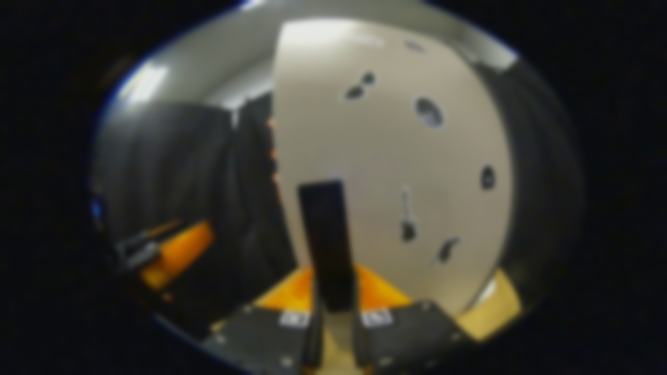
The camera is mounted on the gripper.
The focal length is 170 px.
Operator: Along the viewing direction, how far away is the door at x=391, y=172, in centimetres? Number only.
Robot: 14.9
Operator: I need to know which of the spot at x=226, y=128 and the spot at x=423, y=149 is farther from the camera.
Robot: spot at x=226, y=128
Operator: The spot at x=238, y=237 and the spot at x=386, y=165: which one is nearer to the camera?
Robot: spot at x=386, y=165
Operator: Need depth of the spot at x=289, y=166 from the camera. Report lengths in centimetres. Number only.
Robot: 14.7
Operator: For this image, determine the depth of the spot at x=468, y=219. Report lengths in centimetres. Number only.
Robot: 15.2
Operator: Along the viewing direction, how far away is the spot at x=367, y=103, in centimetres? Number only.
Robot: 13.9
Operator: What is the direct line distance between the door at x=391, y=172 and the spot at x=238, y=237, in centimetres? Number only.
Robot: 98.6
